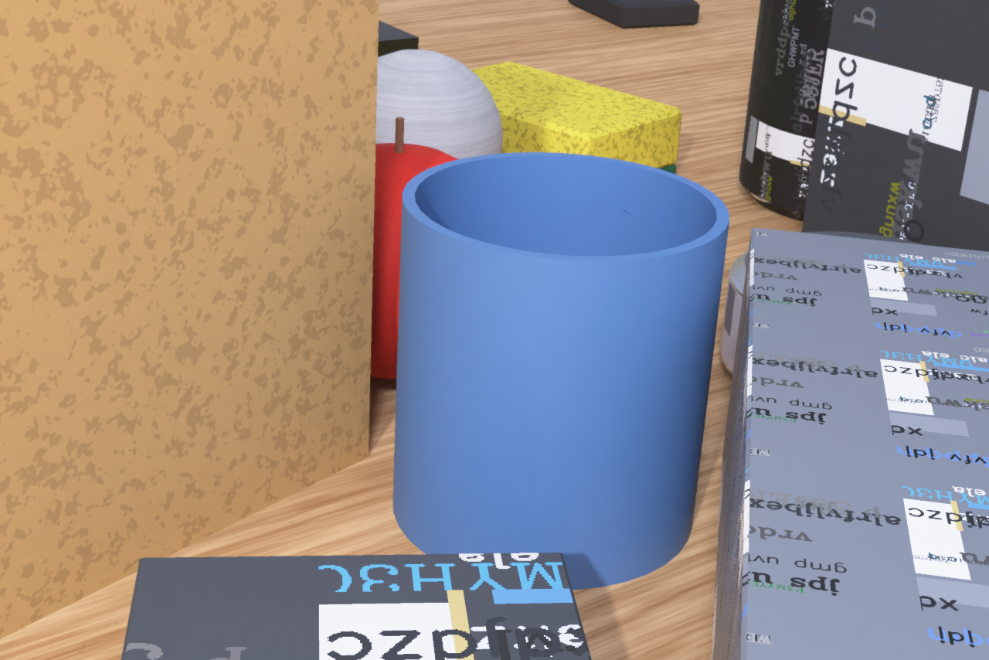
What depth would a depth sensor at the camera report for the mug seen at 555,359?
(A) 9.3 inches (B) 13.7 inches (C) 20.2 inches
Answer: (B)
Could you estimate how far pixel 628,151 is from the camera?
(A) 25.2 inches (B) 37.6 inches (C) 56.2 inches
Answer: (A)
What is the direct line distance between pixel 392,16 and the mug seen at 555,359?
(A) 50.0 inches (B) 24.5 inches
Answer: (B)
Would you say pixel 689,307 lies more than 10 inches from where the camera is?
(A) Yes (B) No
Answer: (A)
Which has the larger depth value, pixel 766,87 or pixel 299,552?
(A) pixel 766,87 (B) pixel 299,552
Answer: (A)
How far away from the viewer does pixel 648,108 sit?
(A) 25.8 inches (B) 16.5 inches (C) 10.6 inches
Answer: (A)
